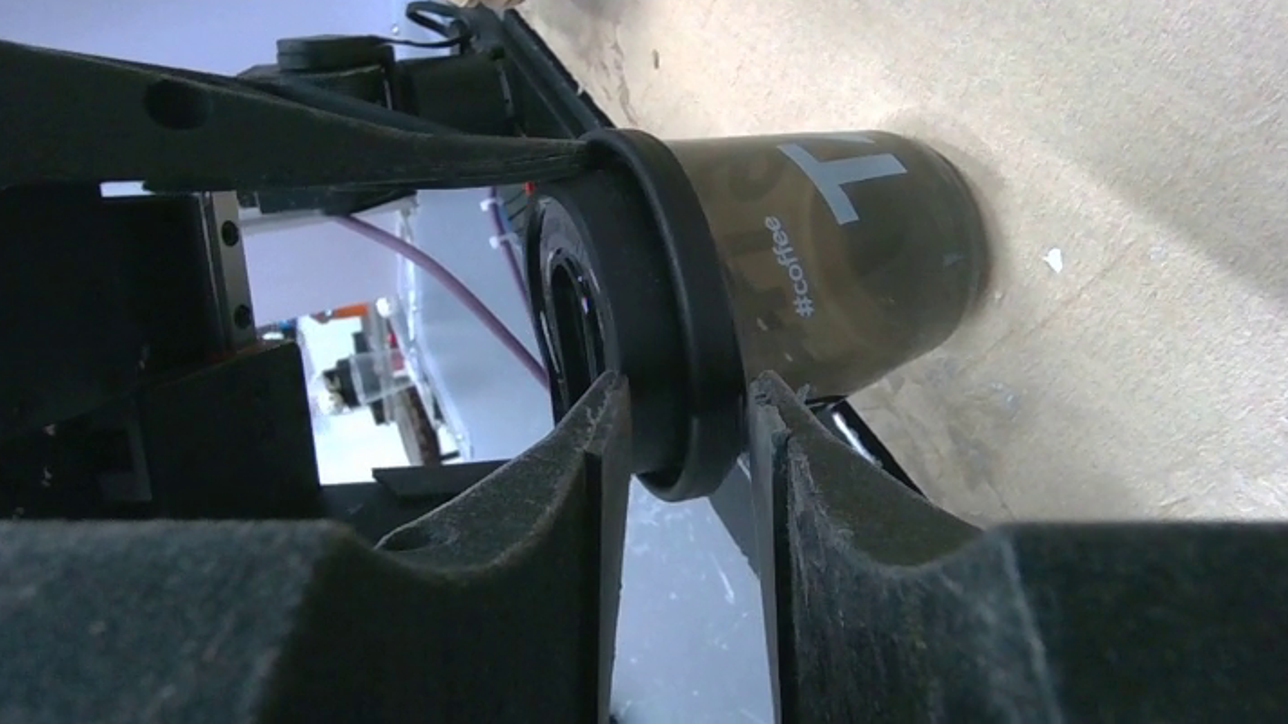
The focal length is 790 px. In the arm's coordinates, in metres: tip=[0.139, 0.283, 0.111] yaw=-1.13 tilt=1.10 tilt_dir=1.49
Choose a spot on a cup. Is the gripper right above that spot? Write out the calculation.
Cup: at (840, 264)
Where the gripper would land: (692, 383)
Offset right in the picture ≈ -0.010 m, ignoring height (the point only appears right of the landing spot because of the viewpoint)
Offset up in the picture ≈ 0.011 m
Picture right, in the arm's axes = (cos(yaw), sin(yaw)) = (cos(-1.13), sin(-1.13)) = (0.427, -0.904)
Picture up, in the arm's axes = (-sin(yaw), cos(yaw)) = (0.904, 0.427)
Move = offset right · picture right + offset up · picture up = -0.010 · (0.427, -0.904) + 0.011 · (0.904, 0.427) = (0.006, 0.014) m
New position = tip + move = (0.139, 0.283) + (0.006, 0.014) = (0.145, 0.297) m
Distance to move = √(0.006² + 0.014²) = 0.015 m
Lined up (within 0.02 m)? 0.015 < 0.02, so yes
